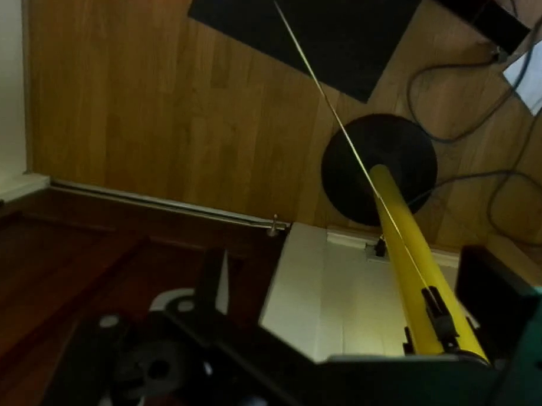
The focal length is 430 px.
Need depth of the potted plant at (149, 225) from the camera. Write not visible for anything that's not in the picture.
not visible

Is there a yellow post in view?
Yes.

